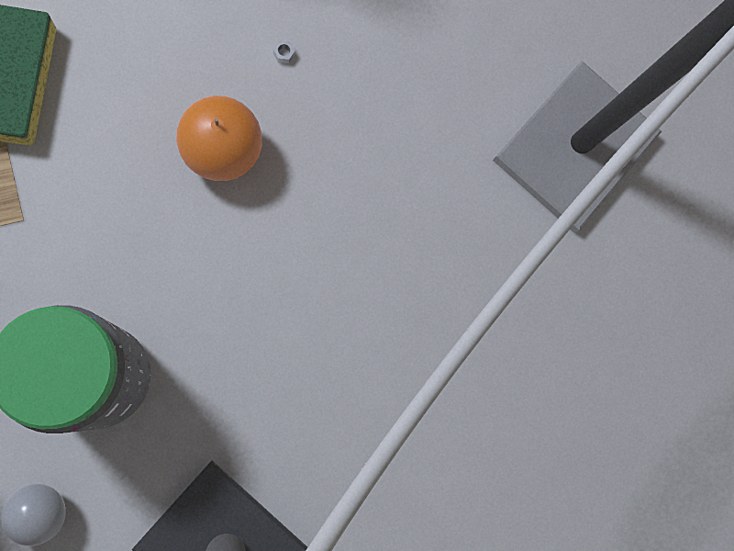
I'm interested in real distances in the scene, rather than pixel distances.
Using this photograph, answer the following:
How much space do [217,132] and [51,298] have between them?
18.6 cm

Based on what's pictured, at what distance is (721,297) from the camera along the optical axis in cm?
67.4

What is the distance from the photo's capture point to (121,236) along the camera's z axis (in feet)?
2.02

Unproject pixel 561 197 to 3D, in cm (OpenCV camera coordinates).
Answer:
(16.6, -6.6, 65.4)

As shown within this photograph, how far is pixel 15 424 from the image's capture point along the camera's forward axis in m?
0.58

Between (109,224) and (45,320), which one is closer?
(45,320)

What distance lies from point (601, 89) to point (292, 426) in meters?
0.40

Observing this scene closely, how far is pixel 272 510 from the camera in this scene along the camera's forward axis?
23.39 inches

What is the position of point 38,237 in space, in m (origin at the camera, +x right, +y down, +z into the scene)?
(-0.261, -0.030, 0.606)

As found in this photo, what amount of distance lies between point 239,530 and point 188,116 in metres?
0.32

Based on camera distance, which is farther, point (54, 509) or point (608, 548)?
point (608, 548)

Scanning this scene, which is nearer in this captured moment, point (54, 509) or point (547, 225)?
point (54, 509)

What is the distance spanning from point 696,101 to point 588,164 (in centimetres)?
13.6

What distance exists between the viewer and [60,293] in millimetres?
601

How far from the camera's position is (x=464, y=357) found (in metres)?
0.36

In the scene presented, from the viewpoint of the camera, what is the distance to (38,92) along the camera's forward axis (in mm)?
611

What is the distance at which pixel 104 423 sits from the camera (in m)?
0.53
